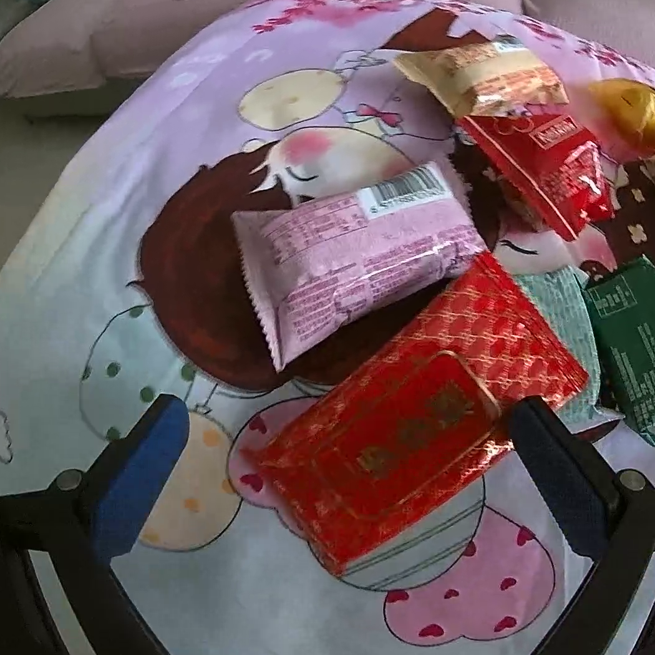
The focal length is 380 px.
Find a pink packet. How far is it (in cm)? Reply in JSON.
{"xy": [319, 264], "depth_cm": 13.1}
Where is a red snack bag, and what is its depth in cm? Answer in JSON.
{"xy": [548, 157], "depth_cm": 13.8}
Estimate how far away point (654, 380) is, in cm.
10.7
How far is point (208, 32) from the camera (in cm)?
28.0
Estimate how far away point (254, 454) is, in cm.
13.4
